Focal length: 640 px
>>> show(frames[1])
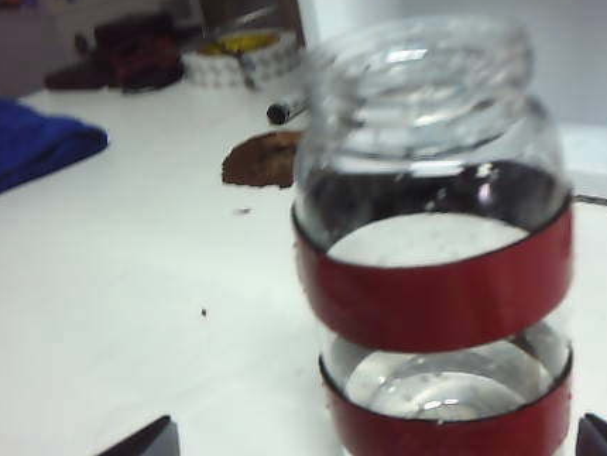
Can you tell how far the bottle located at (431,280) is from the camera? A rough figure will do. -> 12 cm
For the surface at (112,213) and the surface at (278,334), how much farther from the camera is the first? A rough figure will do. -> 14 cm
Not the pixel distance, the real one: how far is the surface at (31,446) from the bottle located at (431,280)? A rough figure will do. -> 19 cm
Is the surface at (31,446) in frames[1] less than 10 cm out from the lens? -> no
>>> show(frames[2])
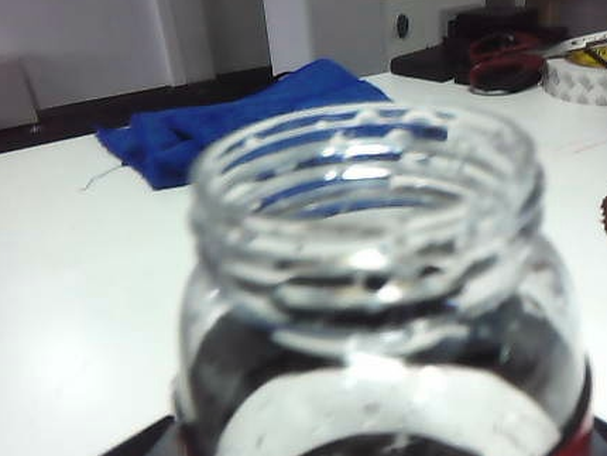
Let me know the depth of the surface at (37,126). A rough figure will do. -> 315 cm
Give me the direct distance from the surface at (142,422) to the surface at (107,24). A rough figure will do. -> 332 cm
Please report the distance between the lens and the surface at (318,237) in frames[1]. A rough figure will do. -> 13 cm
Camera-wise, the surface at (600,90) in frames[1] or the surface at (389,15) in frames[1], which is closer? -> the surface at (600,90) in frames[1]
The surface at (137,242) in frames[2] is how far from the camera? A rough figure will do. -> 37 cm
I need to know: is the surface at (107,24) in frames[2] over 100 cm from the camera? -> yes
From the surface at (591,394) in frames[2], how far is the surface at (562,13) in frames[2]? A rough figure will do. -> 222 cm
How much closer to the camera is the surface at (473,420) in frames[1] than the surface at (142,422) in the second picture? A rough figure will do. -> 10 cm
